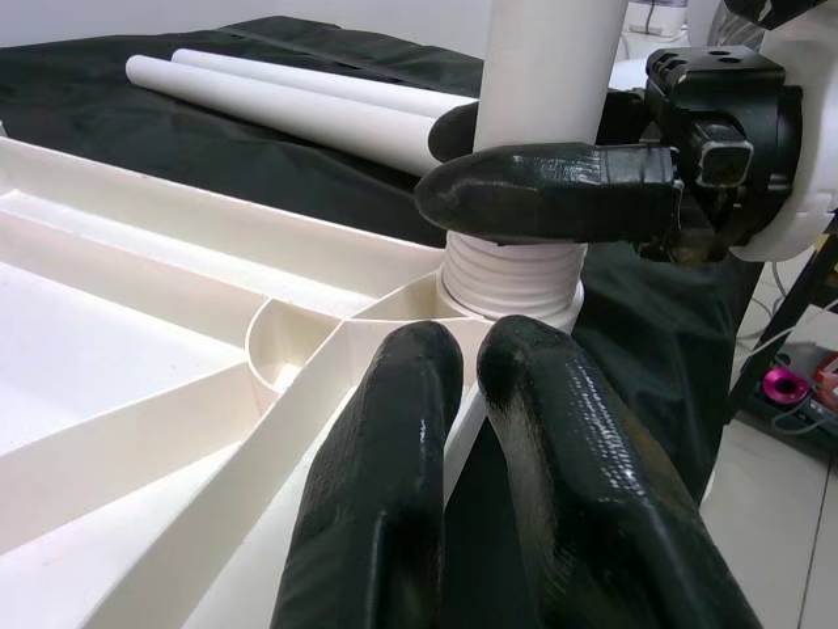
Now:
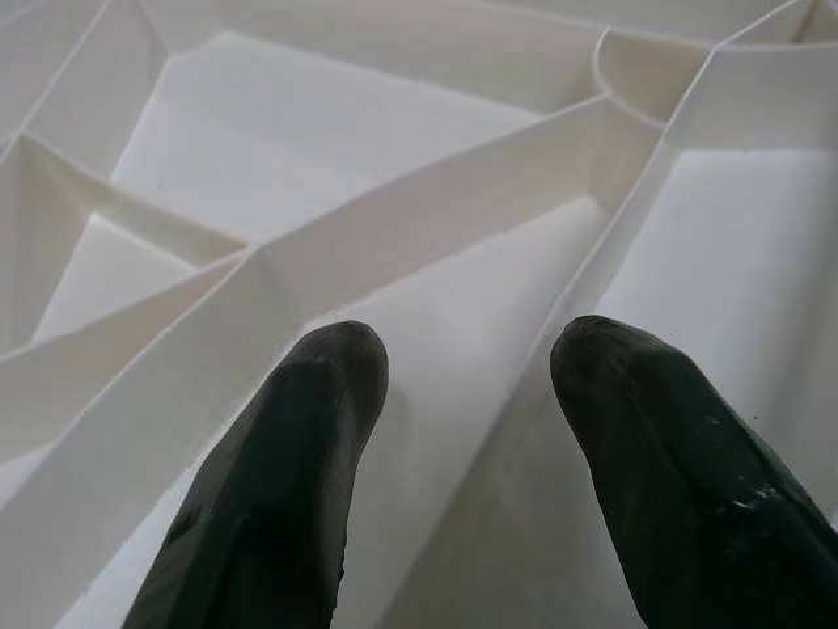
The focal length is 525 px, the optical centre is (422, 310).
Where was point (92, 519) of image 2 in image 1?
out of view
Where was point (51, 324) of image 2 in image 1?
out of view
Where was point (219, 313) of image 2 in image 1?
out of view
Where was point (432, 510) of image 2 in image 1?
out of view
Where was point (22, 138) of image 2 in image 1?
out of view
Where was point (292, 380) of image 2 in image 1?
on the gripper
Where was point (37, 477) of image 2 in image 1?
out of view
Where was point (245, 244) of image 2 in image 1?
out of view
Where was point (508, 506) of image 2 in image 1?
out of view
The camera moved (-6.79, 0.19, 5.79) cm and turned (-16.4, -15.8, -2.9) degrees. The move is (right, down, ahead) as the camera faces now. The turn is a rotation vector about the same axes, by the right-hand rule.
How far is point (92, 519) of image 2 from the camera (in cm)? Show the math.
Same point in image 1: out of view, so can't triangulate
Estimated depth ≈ 11.0 cm
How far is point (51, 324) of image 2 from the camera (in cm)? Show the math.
Same point in image 1: out of view, so can't triangulate
Estimated depth ≈ 14.6 cm
